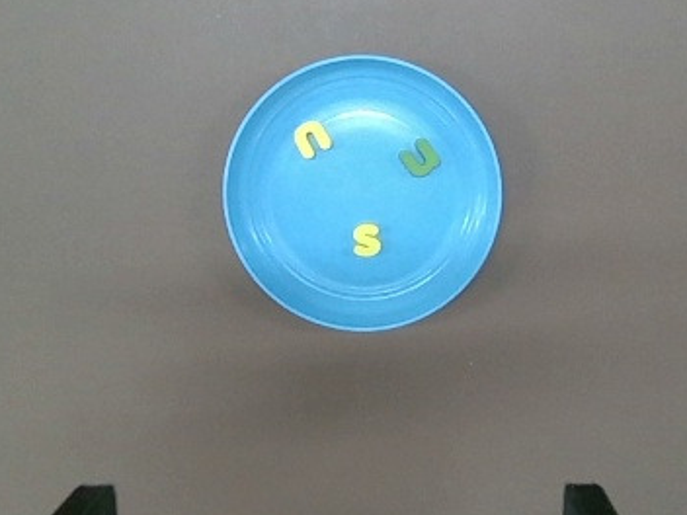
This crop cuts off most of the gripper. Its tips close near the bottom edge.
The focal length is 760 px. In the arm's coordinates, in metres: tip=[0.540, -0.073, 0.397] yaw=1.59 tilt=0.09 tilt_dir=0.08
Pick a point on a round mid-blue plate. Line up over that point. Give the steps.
Round mid-blue plate: at (360, 172)
Going straight down, the gripper lands at: (373, 203)
Error right in the picture ≈ -0.010 m
Error up in the picture ≈ 0.023 m
Picture right, in the arm's axes = (cos(yaw), sin(yaw)) = (cos(1.59), sin(1.59)) = (-0.019, 1.000)
Picture up, in the arm's axes = (-sin(yaw), cos(yaw)) = (-1.000, -0.019)
Move = error right * picture right + error up * picture up = -0.010 * (-0.019, 1.000) + 0.023 * (-1.000, -0.019) = (-0.023, -0.010) m
Target = tip + move = (0.540, -0.073) + (-0.023, -0.010) = (0.517, -0.083) m
Distance to move = sqrt((-0.023)^2 + (-0.010)^2) = 0.025 m
Lined up before moving (within 0.02 m)? 0.025 >= 0.02, so no
